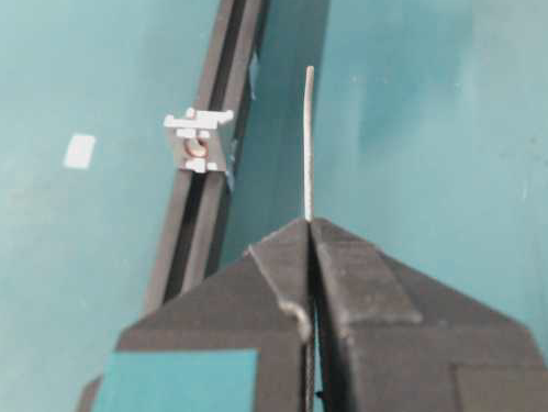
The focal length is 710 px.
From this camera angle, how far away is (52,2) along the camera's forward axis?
386 mm

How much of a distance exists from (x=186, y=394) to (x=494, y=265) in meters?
0.241

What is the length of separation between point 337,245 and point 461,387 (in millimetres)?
53

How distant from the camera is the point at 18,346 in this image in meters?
0.283

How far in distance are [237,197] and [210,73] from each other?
0.055 meters

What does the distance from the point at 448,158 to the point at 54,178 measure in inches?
7.00

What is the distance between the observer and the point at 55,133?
0.338 m

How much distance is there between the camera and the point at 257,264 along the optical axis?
112 millimetres

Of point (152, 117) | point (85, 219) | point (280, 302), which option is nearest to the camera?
point (280, 302)

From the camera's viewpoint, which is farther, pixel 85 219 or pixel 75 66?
pixel 75 66

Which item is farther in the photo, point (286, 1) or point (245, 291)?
point (286, 1)

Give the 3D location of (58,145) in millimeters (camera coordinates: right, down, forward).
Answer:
(-100, -28, 334)

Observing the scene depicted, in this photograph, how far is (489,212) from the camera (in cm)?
30.4

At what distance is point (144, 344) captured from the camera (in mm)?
79

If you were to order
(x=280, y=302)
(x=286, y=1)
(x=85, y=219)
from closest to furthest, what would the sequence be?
(x=280, y=302) < (x=85, y=219) < (x=286, y=1)

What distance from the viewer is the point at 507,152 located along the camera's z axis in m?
0.320

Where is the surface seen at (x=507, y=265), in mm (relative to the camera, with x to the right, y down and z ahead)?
(96, 24, 290)

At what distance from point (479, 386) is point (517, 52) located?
312 millimetres

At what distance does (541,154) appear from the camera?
31.9cm

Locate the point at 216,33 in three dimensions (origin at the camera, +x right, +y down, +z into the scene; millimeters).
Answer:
(-25, -76, 317)

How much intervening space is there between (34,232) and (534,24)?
26.3cm

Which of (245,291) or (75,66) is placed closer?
(245,291)

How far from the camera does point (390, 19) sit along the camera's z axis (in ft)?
1.209
